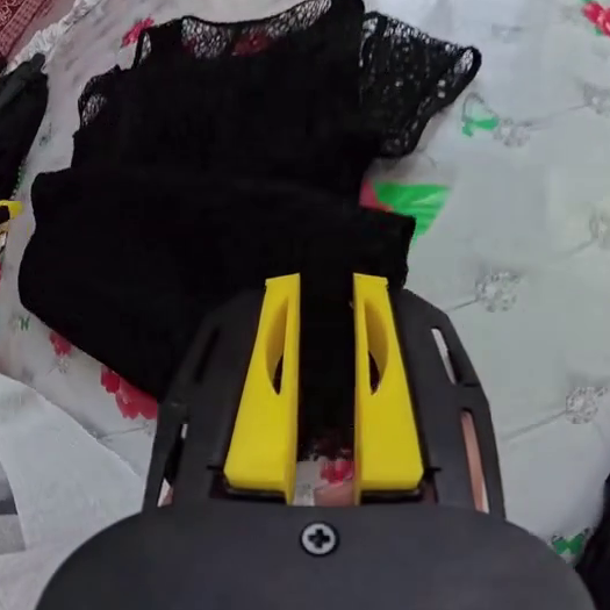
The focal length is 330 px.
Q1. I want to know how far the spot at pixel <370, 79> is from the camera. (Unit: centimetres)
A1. 28.9 cm

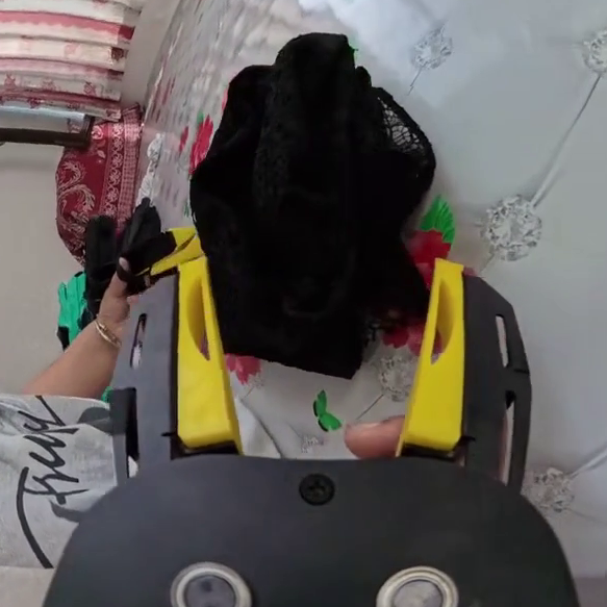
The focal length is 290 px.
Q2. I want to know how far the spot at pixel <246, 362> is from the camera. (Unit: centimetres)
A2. 40.4 cm

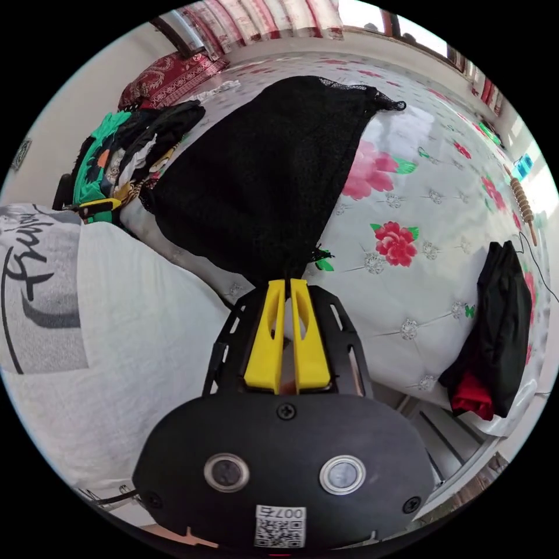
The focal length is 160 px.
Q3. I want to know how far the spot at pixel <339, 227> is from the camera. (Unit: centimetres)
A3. 28.1 cm

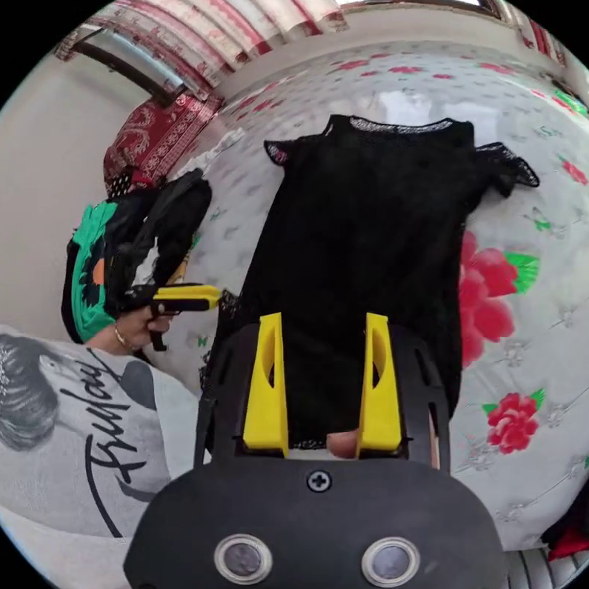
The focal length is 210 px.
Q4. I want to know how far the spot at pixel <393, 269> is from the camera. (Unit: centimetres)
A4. 27.1 cm

